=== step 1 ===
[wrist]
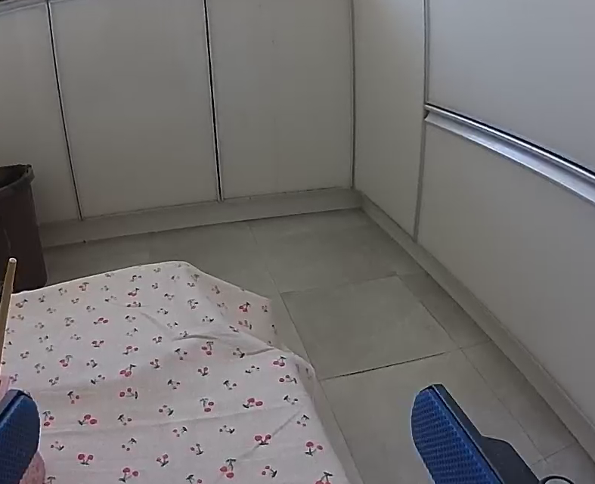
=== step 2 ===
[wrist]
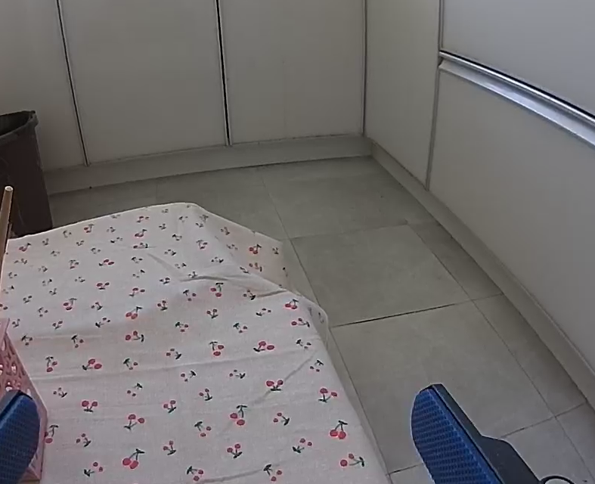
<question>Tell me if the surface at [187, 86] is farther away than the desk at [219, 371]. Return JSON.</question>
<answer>{"value": true}</answer>
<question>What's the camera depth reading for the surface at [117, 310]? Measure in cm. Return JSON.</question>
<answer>{"value_cm": 41.3}</answer>
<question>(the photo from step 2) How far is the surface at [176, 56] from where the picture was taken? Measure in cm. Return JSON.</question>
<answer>{"value_cm": 110.4}</answer>
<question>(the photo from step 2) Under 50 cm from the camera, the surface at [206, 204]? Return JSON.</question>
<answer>{"value": false}</answer>
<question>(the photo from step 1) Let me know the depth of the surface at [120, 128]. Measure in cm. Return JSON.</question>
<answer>{"value_cm": 114.0}</answer>
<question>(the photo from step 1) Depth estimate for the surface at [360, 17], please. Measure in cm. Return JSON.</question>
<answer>{"value_cm": 113.9}</answer>
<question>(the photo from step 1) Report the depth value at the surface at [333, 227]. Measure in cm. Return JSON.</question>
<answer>{"value_cm": 135.7}</answer>
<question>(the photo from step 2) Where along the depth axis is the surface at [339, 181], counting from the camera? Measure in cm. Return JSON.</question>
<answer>{"value_cm": 129.2}</answer>
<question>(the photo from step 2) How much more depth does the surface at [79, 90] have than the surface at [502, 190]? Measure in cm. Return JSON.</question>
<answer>{"value_cm": 29.5}</answer>
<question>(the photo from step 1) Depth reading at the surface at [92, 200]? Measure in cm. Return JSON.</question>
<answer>{"value_cm": 120.3}</answer>
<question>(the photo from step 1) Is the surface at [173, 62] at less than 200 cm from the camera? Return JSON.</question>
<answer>{"value": true}</answer>
